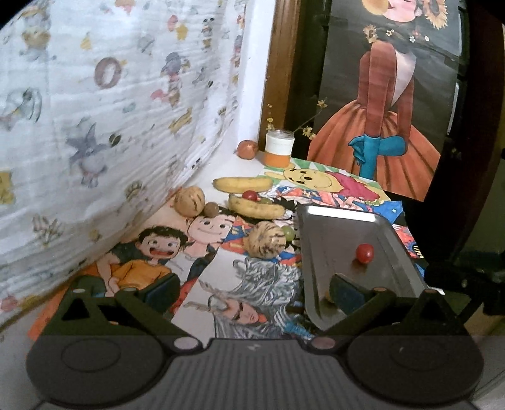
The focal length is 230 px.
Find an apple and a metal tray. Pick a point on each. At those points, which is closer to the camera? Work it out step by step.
Apple: pixel (247, 149), depth: about 70.4 cm
Metal tray: pixel (331, 227), depth: about 43.3 cm
Comparison: 43.3 < 70.4
Answer: metal tray
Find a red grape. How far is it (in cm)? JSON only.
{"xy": [251, 196], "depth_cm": 46.4}
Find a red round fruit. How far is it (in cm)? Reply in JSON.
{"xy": [365, 253], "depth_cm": 33.6}
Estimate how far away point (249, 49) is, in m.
0.602
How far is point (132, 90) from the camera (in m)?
0.215
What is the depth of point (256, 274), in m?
0.296
